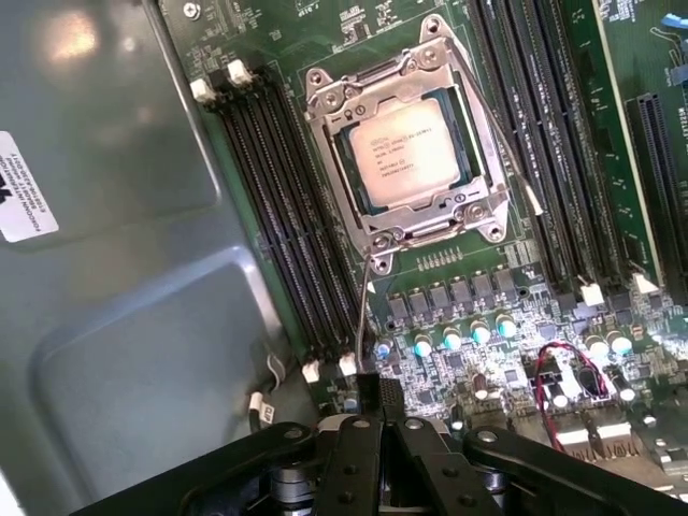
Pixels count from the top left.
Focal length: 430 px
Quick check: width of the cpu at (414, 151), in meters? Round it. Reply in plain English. The width across the cpu at (414, 151) works out to 0.04 meters.
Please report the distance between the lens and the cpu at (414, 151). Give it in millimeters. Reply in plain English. From the lens, the cpu at (414, 151) is about 187 millimeters away.
